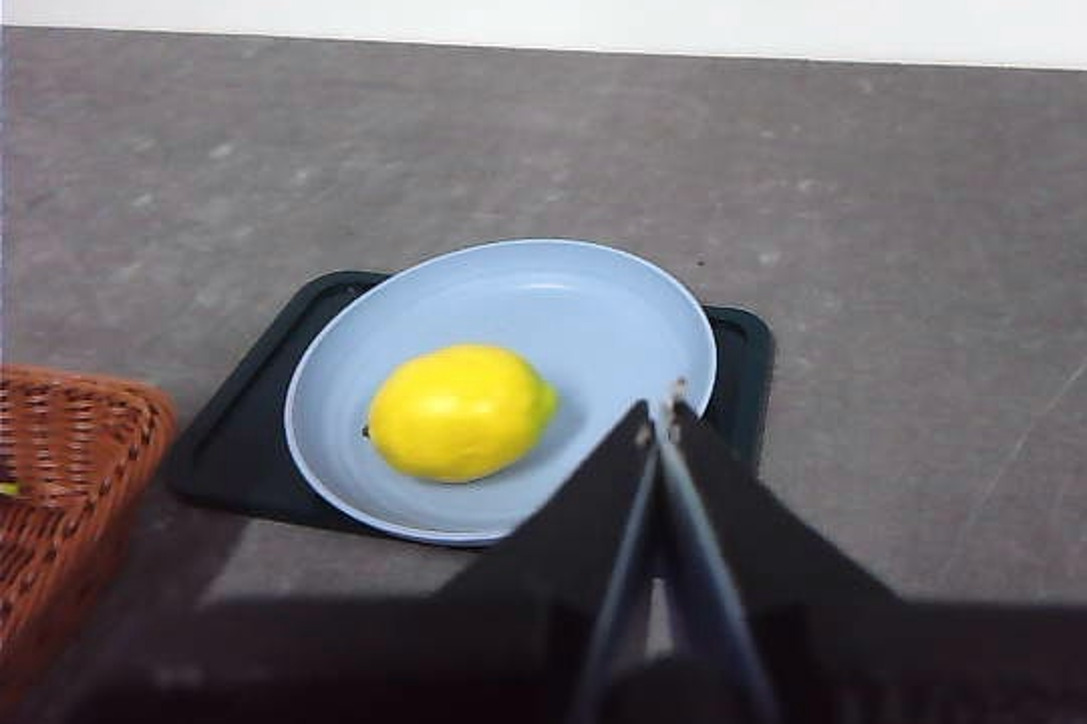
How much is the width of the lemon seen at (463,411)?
6.9 cm.
